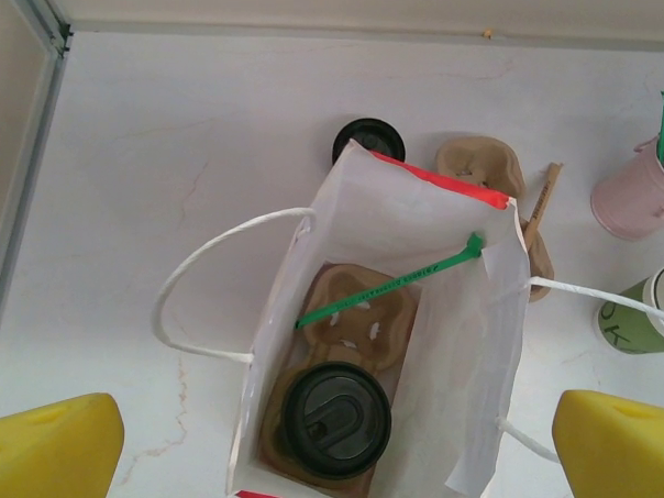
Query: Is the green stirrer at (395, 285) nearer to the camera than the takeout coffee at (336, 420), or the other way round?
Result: takeout coffee
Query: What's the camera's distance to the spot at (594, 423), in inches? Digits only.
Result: 3.2
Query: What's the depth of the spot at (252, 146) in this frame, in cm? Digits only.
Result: 57.0
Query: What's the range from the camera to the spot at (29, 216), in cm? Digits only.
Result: 50.9
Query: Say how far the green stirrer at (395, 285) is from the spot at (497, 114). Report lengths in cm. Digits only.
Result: 37.7
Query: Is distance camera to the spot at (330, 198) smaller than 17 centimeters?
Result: no
